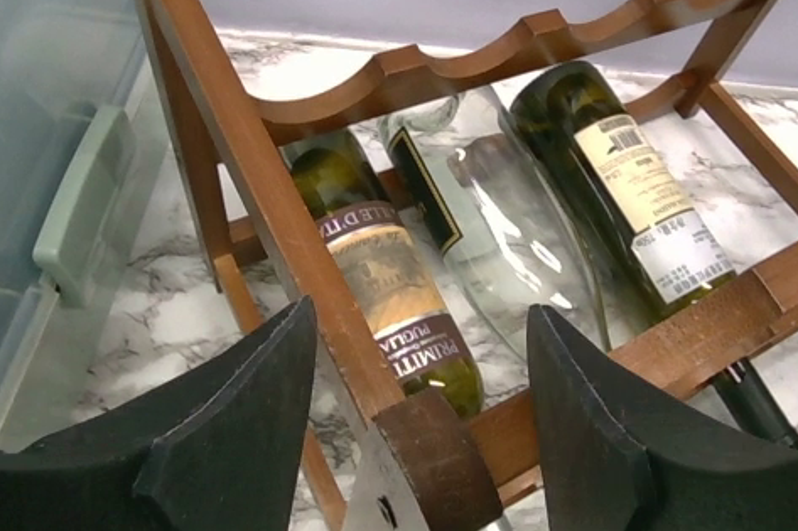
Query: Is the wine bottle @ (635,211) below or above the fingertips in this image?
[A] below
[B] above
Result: B
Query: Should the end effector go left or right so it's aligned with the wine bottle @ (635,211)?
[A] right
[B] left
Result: A
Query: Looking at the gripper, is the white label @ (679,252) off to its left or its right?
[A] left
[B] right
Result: B
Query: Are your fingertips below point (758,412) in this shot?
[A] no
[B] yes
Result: A
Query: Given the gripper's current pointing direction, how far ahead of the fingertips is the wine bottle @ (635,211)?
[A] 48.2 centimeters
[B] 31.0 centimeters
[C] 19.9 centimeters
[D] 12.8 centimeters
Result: C
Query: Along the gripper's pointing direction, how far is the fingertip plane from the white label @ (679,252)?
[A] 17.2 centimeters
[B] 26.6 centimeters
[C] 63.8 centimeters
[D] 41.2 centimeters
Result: A
